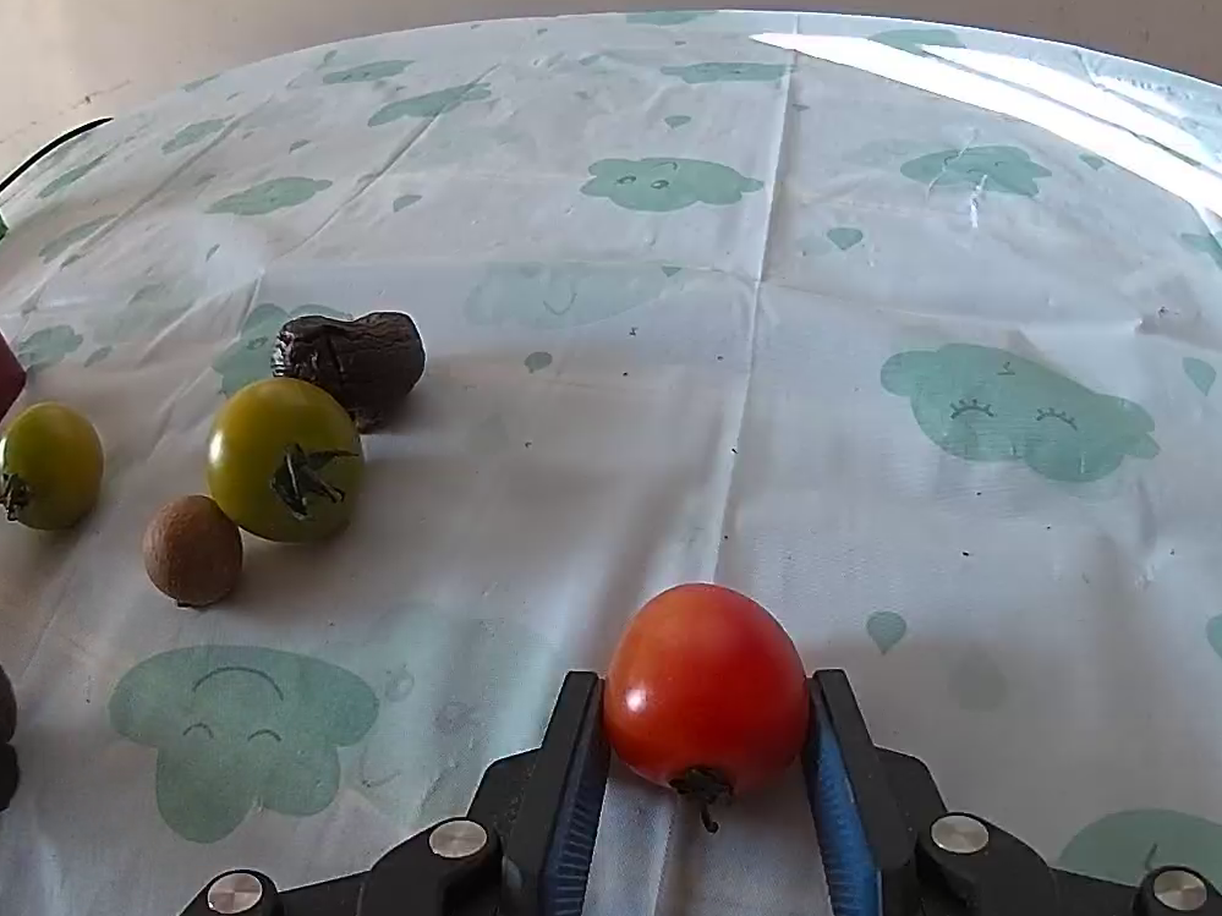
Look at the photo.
Measured in 3D, the distance from the small brown round fruit at <191, 547> to the red tomato at <707, 679> is 0.114 meters.
The red tomato at <707, 679> is at a depth of 0.103 meters.
Measured across, the red tomato at <707, 679> comes to 0.032 meters.
